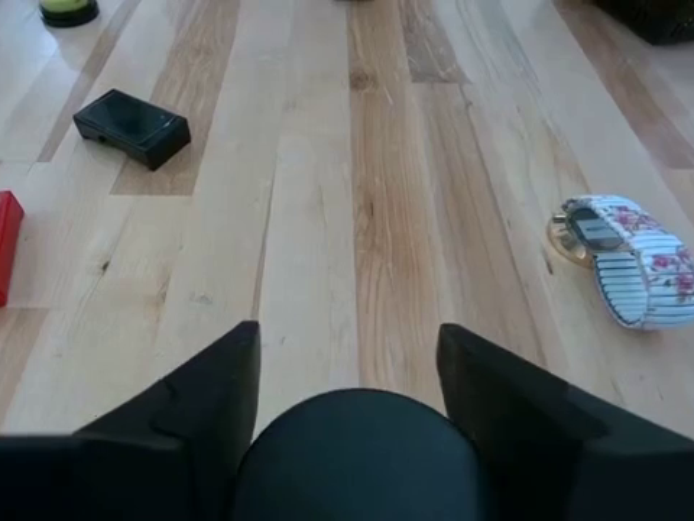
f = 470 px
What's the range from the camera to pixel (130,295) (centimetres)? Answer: 20.9 centimetres.
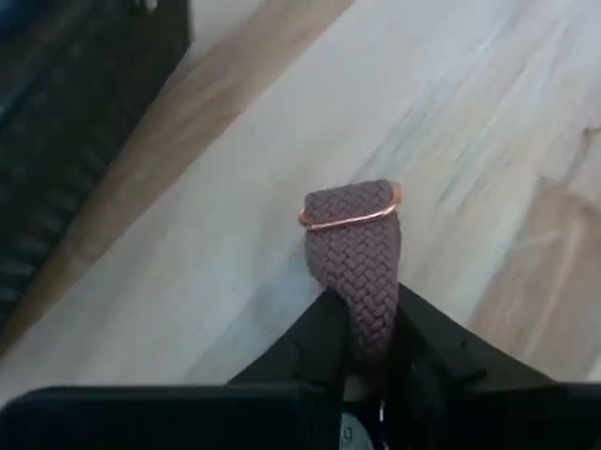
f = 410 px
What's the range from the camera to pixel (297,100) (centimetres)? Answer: 13.8 centimetres.
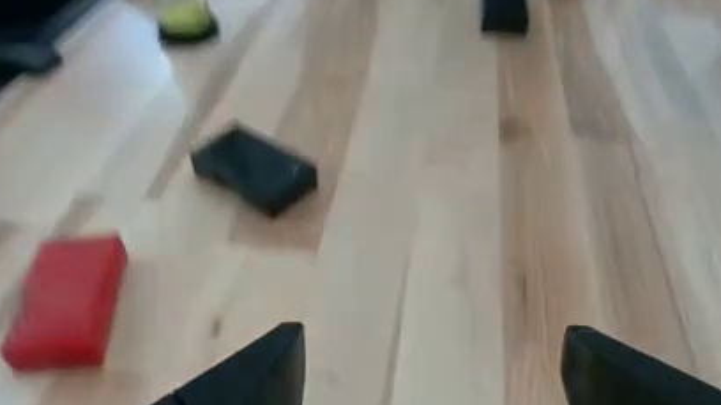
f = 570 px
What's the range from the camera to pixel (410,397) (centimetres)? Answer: 21.5 centimetres.
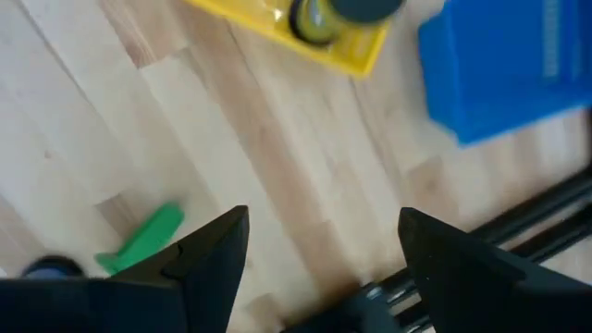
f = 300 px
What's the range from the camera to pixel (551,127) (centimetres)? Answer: 33.1 centimetres.
